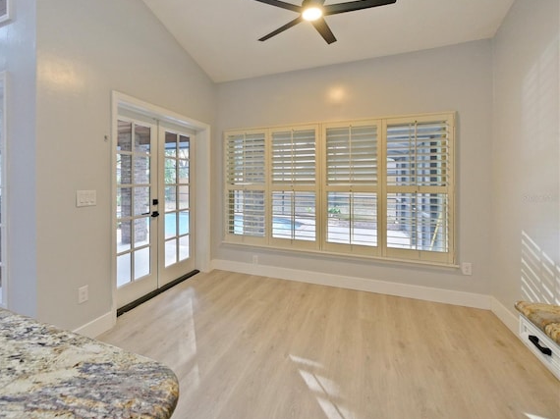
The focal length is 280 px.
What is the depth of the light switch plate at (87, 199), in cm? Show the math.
Endpoints: (75, 198), (96, 198)
True span ≈ 16.8 cm
Apparent span = 96 - 75 = 21 px
Distance from the camera = focal length * true span / apparent span = 280 * 16.8 / 21 = 224.0 cm
